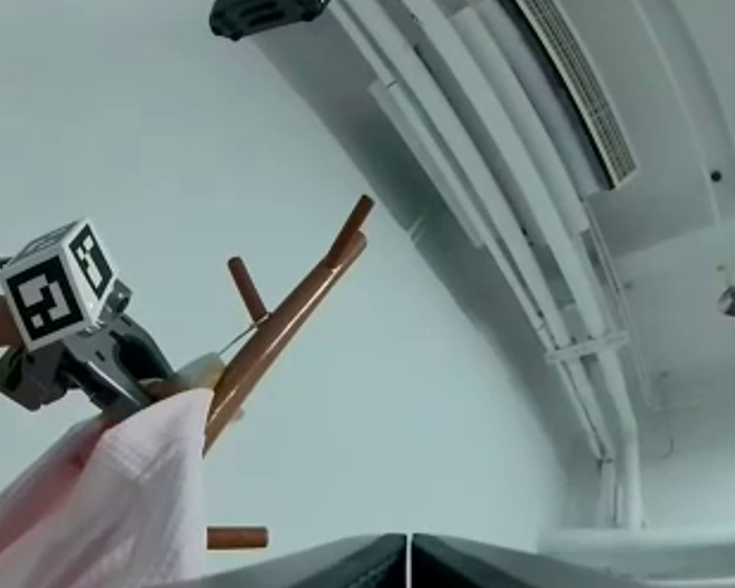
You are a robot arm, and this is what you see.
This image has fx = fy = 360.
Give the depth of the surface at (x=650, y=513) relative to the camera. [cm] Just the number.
114.4
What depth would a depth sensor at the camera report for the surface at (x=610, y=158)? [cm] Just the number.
108.1
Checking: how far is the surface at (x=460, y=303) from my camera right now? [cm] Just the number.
147.4
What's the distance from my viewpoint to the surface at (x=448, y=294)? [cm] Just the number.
144.4
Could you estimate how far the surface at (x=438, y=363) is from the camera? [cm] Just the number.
125.8
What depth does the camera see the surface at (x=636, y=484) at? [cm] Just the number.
116.9
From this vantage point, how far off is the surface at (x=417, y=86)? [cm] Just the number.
118.4
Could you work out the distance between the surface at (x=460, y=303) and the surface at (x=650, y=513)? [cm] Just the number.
134.0
